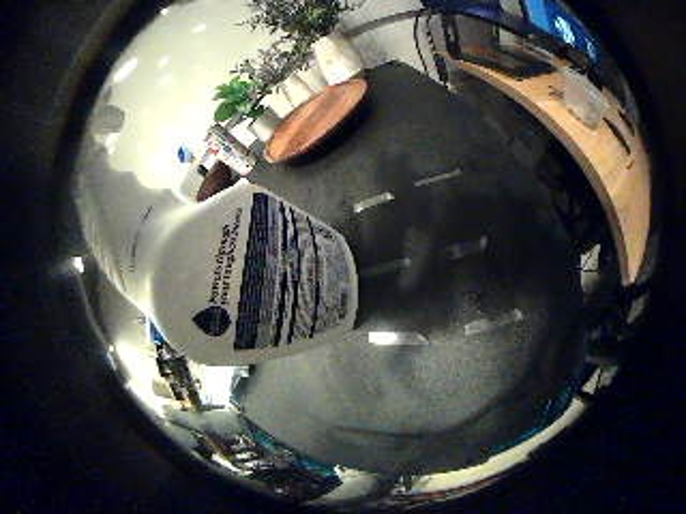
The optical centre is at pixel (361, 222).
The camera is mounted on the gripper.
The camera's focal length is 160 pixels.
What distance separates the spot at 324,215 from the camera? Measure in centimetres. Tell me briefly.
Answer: 20.1 centimetres, roughly.
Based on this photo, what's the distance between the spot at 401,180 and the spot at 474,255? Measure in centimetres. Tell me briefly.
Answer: My estimate is 10.6 centimetres.
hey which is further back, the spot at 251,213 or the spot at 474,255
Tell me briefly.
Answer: The spot at 474,255 is further away.
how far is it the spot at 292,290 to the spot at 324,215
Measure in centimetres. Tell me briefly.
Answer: Just about 13.2 centimetres.
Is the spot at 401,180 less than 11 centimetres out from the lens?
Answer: Nope.
